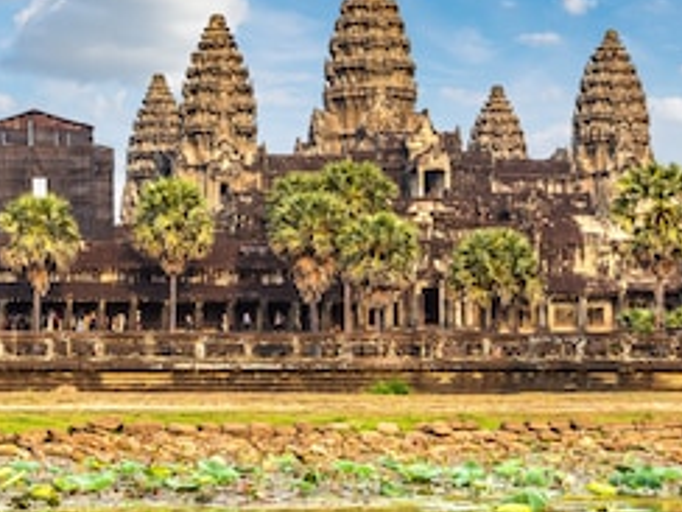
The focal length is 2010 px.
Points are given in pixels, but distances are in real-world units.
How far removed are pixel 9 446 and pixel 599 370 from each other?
81.7 feet

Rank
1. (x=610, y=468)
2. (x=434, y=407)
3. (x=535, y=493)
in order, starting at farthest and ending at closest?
1. (x=434, y=407)
2. (x=610, y=468)
3. (x=535, y=493)

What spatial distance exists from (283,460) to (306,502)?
8601 millimetres

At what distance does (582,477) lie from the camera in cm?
3717

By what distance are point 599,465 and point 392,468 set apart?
493cm

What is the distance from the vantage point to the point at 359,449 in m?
42.2

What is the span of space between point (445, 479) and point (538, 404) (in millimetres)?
20635

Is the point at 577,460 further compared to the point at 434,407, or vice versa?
the point at 434,407

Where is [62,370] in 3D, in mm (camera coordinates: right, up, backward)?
(-8237, -3384, -59108)

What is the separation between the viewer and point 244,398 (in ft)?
187

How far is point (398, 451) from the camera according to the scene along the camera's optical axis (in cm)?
4226

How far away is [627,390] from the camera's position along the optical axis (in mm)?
61080

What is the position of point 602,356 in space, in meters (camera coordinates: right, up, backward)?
(8.04, -3.11, -62.27)

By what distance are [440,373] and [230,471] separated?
2631 cm

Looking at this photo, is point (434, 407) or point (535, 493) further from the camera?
point (434, 407)

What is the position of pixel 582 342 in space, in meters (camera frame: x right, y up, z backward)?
(7.53, -2.71, -63.05)

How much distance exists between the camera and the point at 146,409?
51066 millimetres

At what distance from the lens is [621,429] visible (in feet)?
150

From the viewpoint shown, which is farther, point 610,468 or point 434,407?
point 434,407

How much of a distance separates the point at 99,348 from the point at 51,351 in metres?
1.46

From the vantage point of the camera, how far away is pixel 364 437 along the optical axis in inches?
1712

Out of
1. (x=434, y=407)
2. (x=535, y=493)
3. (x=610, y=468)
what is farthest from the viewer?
(x=434, y=407)

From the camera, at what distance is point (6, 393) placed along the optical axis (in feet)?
188
